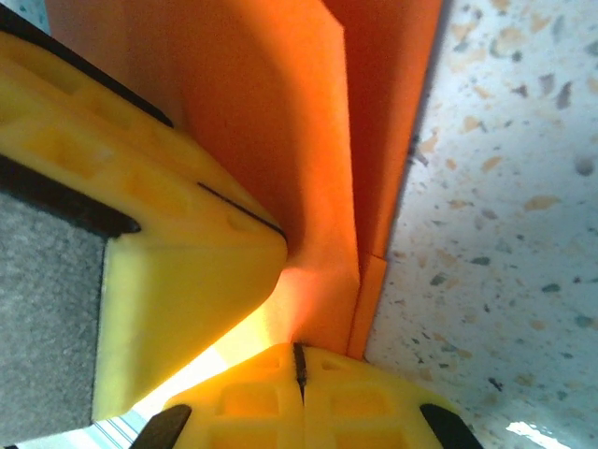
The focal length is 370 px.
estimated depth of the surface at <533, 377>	6 centimeters
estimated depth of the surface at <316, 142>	6 centimeters
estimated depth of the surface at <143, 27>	8 centimeters
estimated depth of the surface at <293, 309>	9 centimeters
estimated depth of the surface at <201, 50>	7 centimeters
